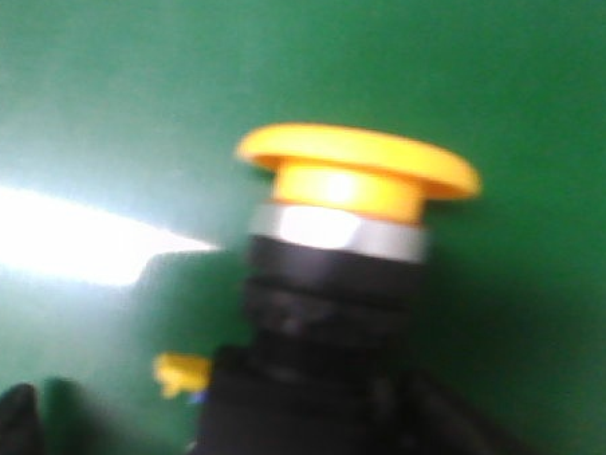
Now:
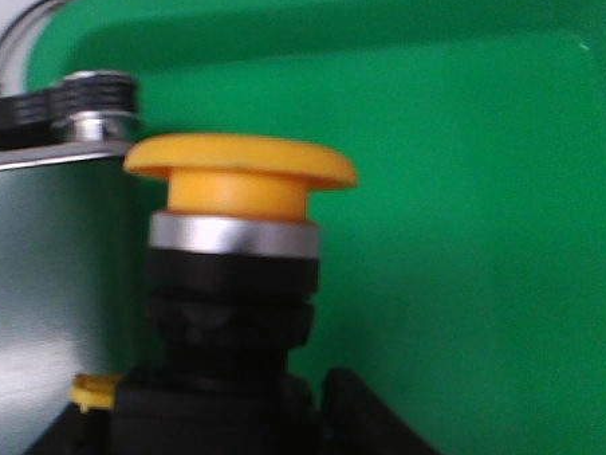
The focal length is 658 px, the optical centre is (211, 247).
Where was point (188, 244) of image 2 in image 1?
moved
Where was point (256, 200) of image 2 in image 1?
moved
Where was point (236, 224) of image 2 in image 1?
moved
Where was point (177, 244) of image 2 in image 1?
moved
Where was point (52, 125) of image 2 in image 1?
out of view
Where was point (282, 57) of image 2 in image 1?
out of view
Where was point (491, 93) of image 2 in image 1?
out of view
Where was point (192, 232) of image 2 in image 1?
moved
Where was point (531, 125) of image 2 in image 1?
out of view
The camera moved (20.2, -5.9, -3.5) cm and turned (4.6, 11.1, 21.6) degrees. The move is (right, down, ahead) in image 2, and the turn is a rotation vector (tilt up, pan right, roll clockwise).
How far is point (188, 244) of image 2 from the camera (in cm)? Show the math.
In image 1: it moved, so can't triangulate
Estimated depth ~ 9.8 cm
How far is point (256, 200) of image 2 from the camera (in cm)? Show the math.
In image 1: it moved, so can't triangulate
Estimated depth ~ 9.8 cm
